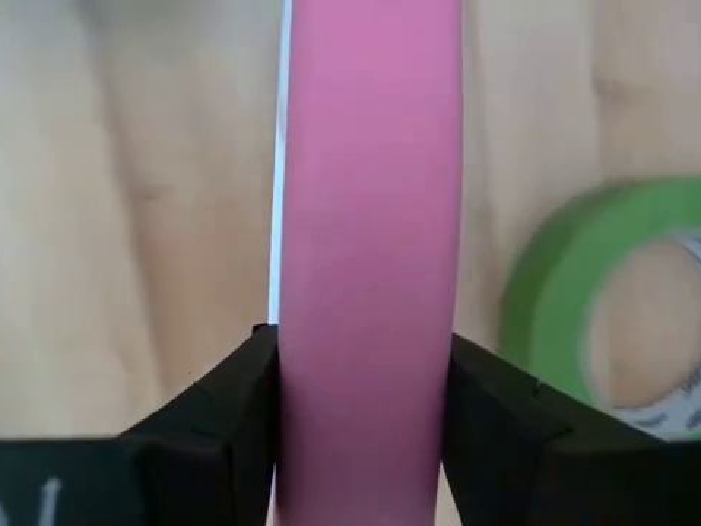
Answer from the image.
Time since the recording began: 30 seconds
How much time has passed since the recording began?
30 seconds have passed since the recording began.
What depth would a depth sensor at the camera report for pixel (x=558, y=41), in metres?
0.190 metres.
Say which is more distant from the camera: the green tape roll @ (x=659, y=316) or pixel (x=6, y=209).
The green tape roll @ (x=659, y=316).
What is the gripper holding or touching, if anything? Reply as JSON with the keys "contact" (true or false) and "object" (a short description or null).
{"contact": true, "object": "long, smooth pink object"}
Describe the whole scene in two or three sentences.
Two dark gripper fingers reach in from the bottom of the view, with a long, smooth pink object between them. Below is a light wooden surface with visible grain. A roll of green tape lies on the right, partly cut off by the edge of the photo.
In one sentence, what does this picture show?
A close view from a gripper shows its black fingers around a long pink item above a wooden surface, beside a green roll of tape.
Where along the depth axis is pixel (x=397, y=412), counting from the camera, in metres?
0.083 metres.
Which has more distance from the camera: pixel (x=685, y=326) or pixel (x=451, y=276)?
Pixel (x=685, y=326).
